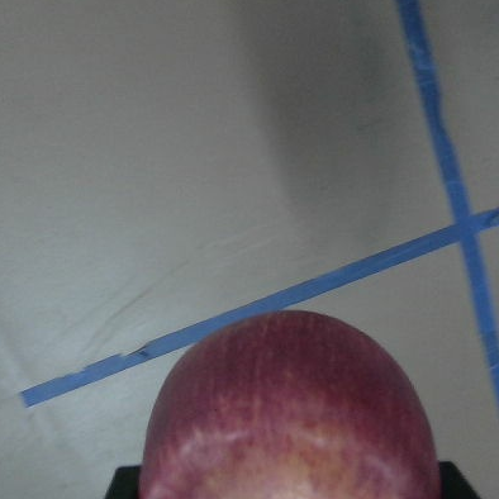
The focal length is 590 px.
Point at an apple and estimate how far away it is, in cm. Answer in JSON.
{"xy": [291, 467], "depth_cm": 12.0}
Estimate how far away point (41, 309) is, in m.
0.303
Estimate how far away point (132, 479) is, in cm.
14.2
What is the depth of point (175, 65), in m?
0.269
